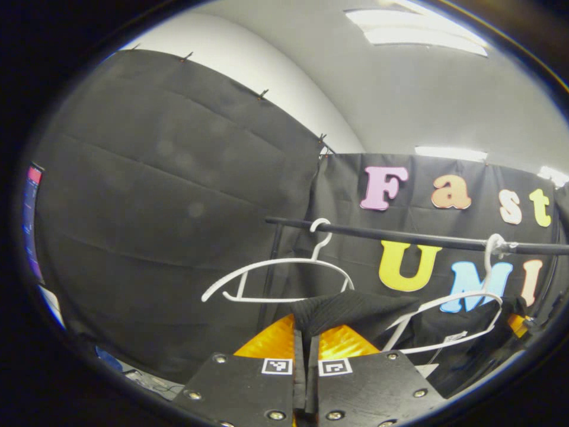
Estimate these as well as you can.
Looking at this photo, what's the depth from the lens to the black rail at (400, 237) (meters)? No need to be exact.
0.25 meters
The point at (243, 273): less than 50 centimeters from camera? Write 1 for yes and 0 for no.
1
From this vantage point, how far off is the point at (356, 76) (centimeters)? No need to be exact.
164 centimeters
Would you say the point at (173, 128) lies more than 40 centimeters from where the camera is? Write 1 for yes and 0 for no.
1
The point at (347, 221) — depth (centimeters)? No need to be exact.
112 centimeters
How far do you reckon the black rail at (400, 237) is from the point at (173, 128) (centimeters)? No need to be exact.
94 centimeters
